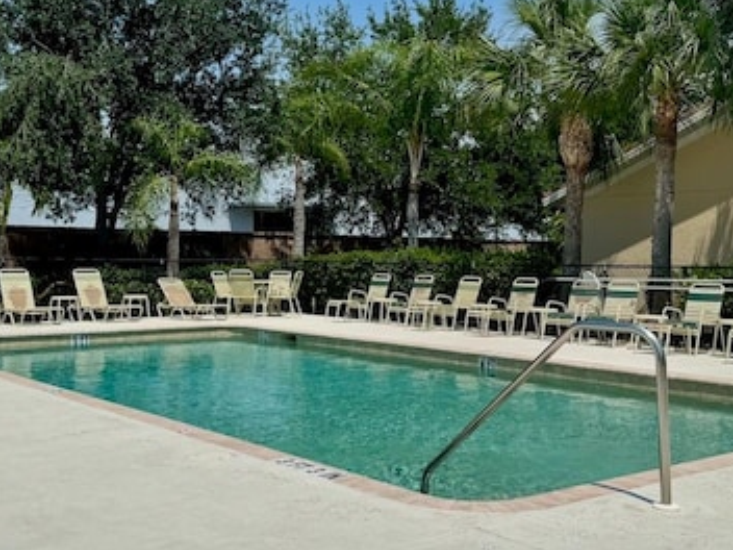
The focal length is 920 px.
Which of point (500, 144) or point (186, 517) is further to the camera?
point (500, 144)

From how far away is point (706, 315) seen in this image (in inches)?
541

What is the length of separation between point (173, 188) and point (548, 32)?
883cm

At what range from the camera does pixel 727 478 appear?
20.1 ft

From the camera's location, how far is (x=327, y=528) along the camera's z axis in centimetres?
484

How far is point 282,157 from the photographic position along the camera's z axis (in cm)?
2417

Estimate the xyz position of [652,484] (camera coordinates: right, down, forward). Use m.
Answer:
(1.83, 1.34, 5.91)

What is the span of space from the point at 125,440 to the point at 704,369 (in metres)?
7.86

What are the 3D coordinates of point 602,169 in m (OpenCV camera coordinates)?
(4.88, -2.17, 19.18)

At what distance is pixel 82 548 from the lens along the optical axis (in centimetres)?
448

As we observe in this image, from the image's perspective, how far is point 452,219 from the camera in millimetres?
32280

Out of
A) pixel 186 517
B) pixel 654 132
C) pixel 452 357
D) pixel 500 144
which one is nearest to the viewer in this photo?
pixel 186 517

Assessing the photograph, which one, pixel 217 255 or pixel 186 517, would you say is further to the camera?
pixel 217 255

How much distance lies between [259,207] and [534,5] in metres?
14.9

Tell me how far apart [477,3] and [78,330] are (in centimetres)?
1967

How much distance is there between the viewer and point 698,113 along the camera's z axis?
60.2ft

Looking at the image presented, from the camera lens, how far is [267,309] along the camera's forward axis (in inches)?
824

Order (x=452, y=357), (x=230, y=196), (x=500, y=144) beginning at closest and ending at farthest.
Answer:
(x=452, y=357) → (x=230, y=196) → (x=500, y=144)

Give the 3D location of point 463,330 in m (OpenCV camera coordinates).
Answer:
(1.87, 1.07, 17.83)

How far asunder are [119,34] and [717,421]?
17.9m

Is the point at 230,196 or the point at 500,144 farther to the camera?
the point at 500,144

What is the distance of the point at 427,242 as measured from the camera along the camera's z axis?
3072 cm

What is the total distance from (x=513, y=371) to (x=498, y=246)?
18616mm
